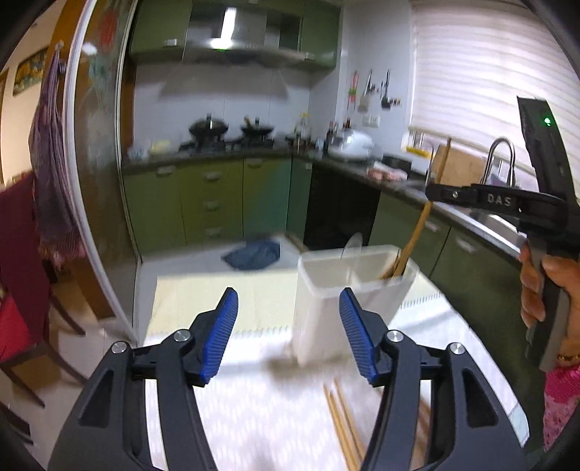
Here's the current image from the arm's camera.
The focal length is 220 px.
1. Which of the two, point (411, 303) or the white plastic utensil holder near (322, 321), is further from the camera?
It would be point (411, 303).
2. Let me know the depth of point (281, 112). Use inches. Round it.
Looks like 78in.
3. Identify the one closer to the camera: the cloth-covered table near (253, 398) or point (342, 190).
That's the cloth-covered table near (253, 398).
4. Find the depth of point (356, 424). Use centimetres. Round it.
Somewhere near 20cm.
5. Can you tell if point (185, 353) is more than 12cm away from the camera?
No
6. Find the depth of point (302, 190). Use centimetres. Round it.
Somewhere near 165cm.
